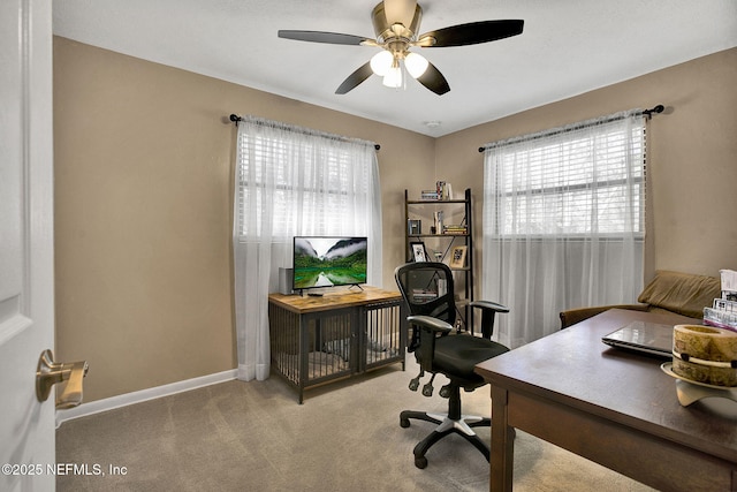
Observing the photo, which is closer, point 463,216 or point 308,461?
point 308,461

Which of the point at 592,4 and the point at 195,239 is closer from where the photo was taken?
the point at 592,4

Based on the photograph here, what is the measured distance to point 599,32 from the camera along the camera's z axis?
221 cm

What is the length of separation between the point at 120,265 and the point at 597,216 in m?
3.83

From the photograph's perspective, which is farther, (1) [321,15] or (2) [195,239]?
(2) [195,239]

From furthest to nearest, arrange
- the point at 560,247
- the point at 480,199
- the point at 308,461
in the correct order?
the point at 480,199
the point at 560,247
the point at 308,461

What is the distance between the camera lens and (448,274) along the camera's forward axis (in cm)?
233

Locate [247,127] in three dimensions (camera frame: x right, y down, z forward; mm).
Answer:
(-1021, -996, 2838)

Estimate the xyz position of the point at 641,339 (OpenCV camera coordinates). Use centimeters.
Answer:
(104, 35, 128)

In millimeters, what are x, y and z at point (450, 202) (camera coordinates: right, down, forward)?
(928, -493, 3809)

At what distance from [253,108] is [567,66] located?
258cm

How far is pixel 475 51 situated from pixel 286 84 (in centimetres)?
157

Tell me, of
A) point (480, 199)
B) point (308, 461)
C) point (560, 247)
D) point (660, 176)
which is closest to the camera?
point (308, 461)

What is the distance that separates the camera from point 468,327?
12.9ft

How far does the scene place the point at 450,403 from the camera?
1.99 m

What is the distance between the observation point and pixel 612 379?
1.01 metres

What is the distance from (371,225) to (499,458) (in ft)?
8.92

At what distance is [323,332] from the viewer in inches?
116

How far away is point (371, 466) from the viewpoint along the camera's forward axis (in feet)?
5.84

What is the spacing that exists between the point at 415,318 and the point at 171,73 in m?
2.56

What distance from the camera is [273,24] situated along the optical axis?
7.00ft

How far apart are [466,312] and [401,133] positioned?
7.43 ft

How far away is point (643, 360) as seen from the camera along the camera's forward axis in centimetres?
117
